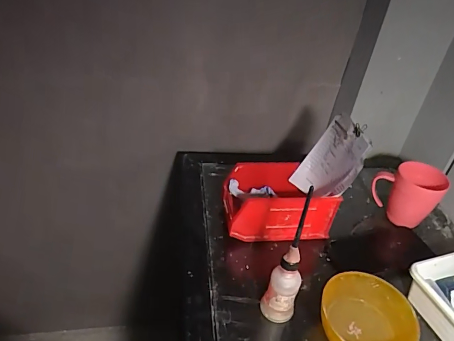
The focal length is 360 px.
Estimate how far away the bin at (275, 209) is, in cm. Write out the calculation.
Edges: (222, 199), (343, 199)
Actual span across the view: about 20.0 cm
Span in the image = 343 - 222 = 121 px
Distance = focal length * actual span / span in the image = 360 * 20.0 / 121 = 59.5 cm
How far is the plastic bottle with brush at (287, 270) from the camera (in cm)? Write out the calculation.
Edges: (310, 186), (275, 323)
Actual span across the view: about 17.2 cm
Span in the image = sqrt((310 - 275)^2 + (323 - 186)^2) = 141 px
Distance = focal length * actual span / span in the image = 360 * 17.2 / 141 = 43.9 cm
